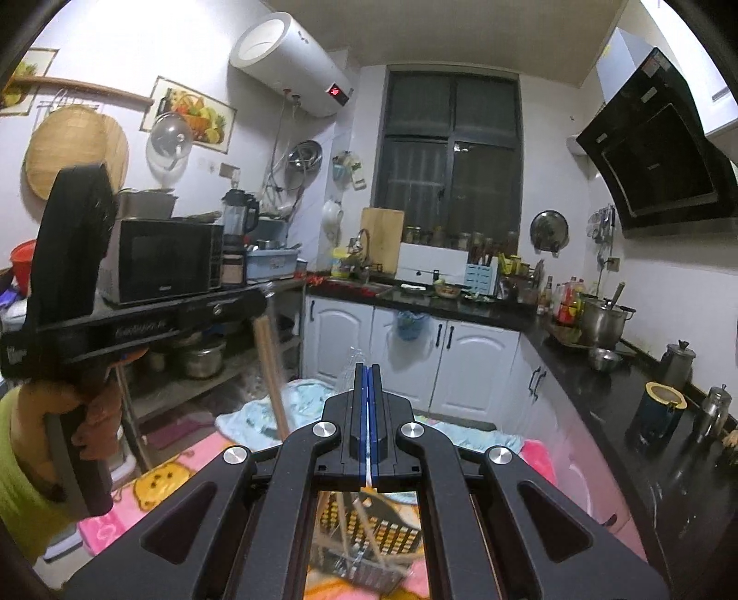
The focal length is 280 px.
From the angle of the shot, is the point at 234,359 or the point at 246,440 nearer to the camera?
the point at 246,440

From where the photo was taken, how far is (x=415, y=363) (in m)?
1.55

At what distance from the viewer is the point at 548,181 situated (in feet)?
5.22

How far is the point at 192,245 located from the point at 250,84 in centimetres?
116.3

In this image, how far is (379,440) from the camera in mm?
77

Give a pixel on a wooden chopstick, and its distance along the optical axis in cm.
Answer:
(272, 379), 20.2 cm

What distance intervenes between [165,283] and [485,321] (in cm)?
144.1

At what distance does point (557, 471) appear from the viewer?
546mm

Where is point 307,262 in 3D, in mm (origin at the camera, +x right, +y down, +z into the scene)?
(-410, -284, 1949)

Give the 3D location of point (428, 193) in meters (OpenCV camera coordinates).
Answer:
(0.483, -0.853, 2.067)

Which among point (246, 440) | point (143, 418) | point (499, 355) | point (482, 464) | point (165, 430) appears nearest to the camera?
point (482, 464)

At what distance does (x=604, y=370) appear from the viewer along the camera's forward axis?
664 mm

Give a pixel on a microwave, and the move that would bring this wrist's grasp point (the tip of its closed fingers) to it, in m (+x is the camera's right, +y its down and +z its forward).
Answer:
(161,259), offset (-0.672, -0.180, 0.616)

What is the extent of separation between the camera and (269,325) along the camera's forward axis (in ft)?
0.63

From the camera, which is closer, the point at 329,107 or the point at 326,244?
the point at 329,107

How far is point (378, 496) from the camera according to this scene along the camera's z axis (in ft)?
0.99

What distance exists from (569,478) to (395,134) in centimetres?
243.0

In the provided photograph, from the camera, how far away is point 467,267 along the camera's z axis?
1881mm

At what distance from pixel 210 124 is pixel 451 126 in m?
1.75
